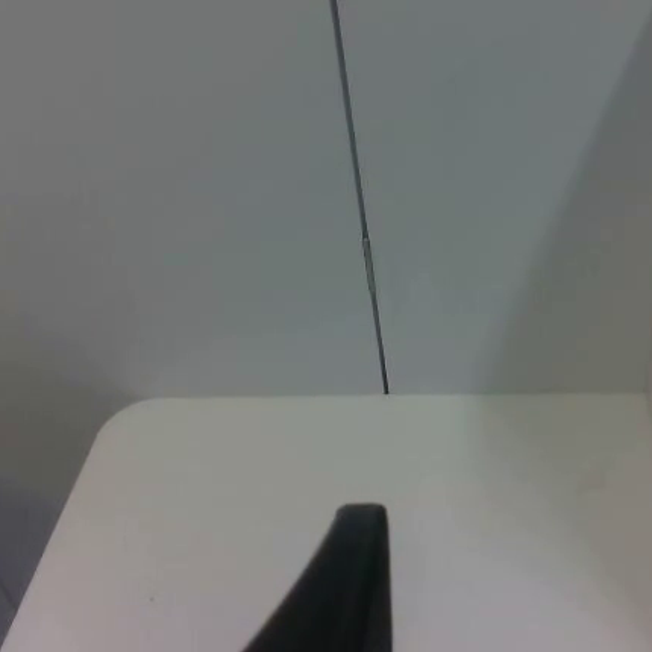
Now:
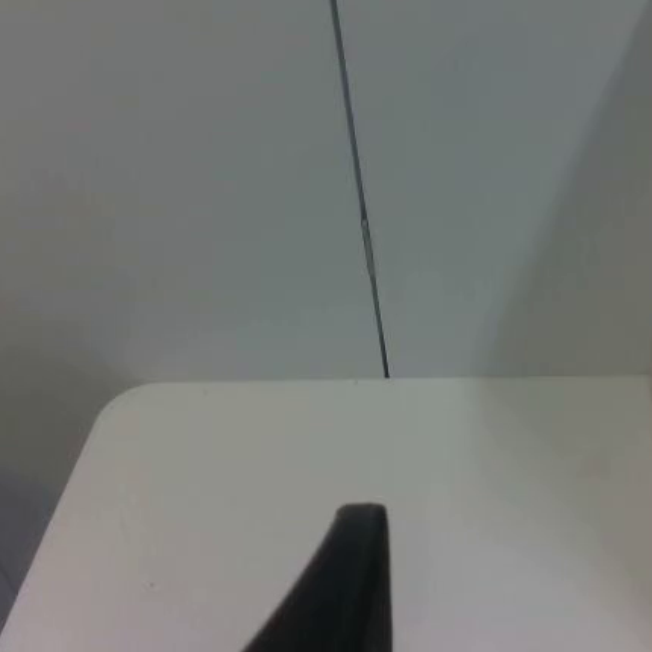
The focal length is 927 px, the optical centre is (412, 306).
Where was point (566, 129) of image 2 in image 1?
[564, 149]
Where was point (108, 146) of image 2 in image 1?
[113, 164]
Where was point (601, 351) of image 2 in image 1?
[598, 368]
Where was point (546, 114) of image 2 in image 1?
[545, 134]
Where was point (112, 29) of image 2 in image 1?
[119, 50]
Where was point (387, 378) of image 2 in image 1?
[387, 394]
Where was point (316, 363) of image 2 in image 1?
[316, 378]
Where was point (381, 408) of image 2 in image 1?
[380, 424]
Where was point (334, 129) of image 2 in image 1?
[336, 148]
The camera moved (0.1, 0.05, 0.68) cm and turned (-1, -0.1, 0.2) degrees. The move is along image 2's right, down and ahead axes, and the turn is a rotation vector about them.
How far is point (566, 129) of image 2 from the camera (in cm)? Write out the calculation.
In image 1: (564, 149)
Lens distortion: small
With the camera's turn undone = (564, 149) rotated by (1, 0.1, -0.2) degrees = (566, 132)
Shift in y = 132 - 129 = 3 px, too small to triangulate
Depth by eye ≈ 56.3 cm
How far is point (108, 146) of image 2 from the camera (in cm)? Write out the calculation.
In image 1: (113, 164)
Lens distortion: small
With the camera's turn undone = (113, 164) rotated by (1, 0.1, -0.2) degrees = (113, 149)
Shift in x = 113 - 108 = 5 px, too small to triangulate
Depth by eye ≈ 58.5 cm
